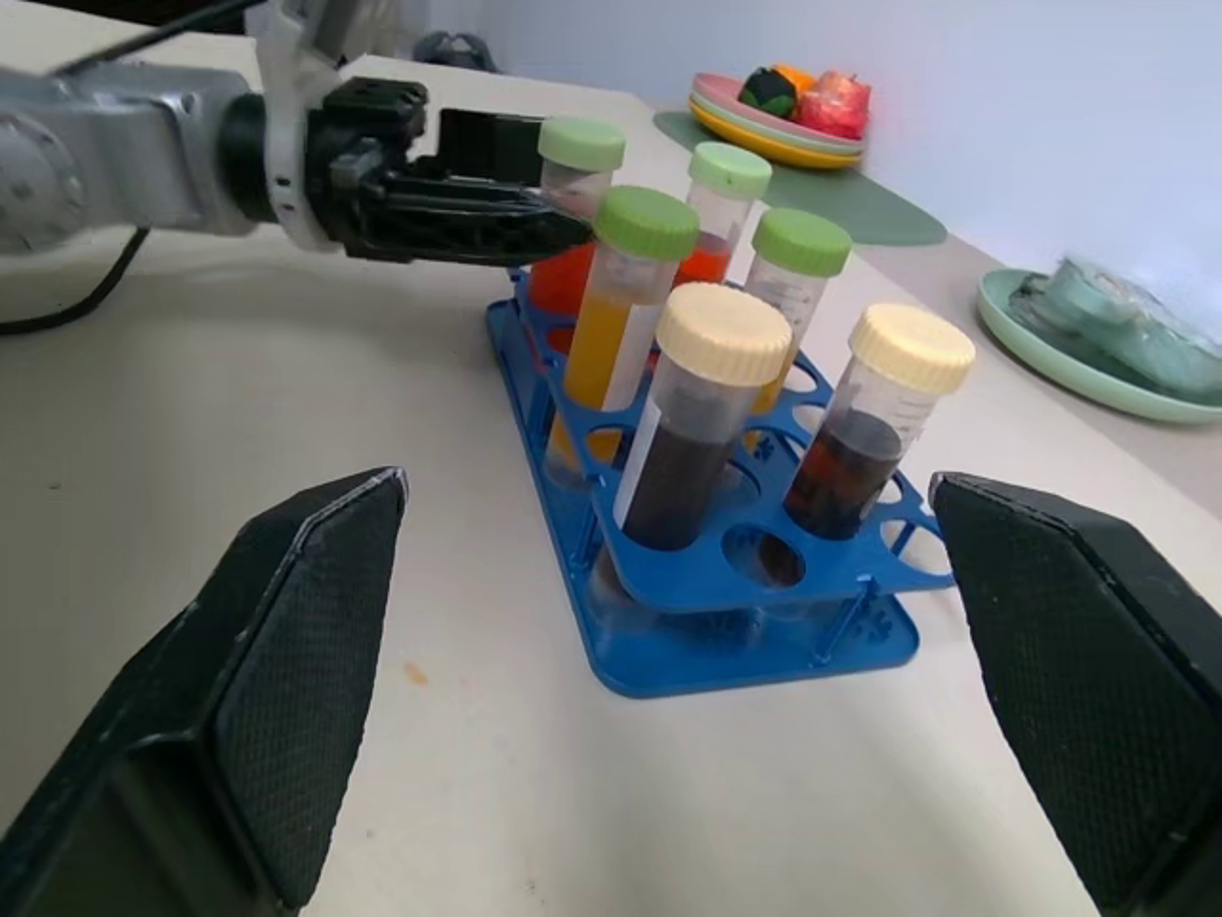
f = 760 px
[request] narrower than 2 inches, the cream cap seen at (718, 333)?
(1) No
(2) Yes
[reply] 2
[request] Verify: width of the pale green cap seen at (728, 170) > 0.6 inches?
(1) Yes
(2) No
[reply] 1
